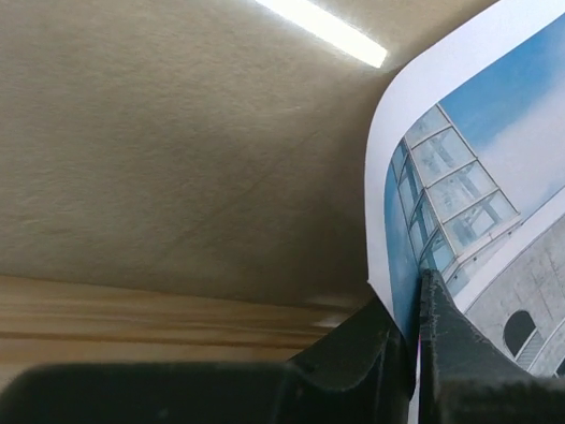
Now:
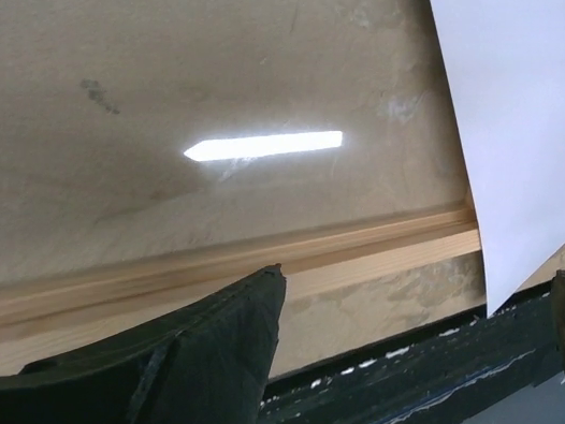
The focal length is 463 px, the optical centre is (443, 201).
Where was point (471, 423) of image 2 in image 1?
out of view
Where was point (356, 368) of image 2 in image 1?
out of view
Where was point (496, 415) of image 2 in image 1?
out of view
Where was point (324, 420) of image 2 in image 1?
out of view
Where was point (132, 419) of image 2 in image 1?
on the gripper
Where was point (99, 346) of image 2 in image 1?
on the gripper
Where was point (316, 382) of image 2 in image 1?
out of view
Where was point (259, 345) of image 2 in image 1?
on the gripper
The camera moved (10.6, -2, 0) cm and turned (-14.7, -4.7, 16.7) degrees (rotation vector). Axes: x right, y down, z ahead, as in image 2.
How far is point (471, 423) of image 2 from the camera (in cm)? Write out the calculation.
In image 1: out of view, so can't triangulate
Depth by eye ≈ 40.7 cm
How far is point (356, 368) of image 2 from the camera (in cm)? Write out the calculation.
In image 1: out of view, so can't triangulate
Depth by eye ≈ 27.7 cm
